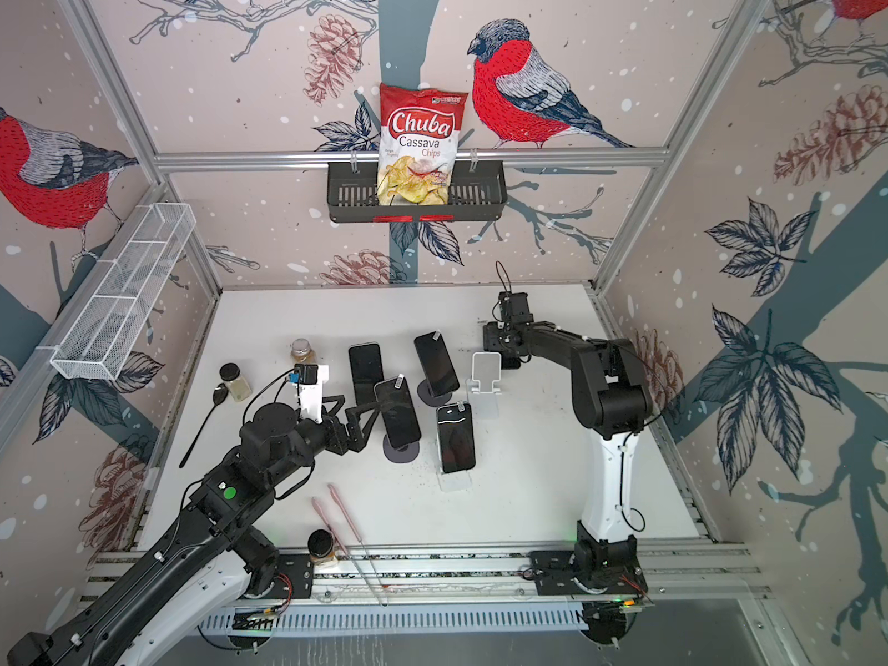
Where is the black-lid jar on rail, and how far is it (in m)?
(321, 541), 0.701 m
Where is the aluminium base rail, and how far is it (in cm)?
(488, 578), 75.7 cm
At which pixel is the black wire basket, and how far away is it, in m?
(478, 191), 0.959 m
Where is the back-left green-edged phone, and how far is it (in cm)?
(367, 367), 89.7 cm
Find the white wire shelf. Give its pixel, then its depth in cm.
(121, 308), 76.9 cm
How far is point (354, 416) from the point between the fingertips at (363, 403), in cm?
10.2
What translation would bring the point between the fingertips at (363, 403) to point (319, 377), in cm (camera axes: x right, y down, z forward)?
-6.4, -5.7, -7.6
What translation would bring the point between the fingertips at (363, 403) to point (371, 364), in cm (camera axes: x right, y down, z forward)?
0.8, -4.9, 18.3
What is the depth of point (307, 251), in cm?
118.9
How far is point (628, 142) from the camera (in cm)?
94.4
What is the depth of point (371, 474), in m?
0.877
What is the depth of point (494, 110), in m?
0.901
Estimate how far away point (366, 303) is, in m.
1.252
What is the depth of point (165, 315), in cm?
102.1
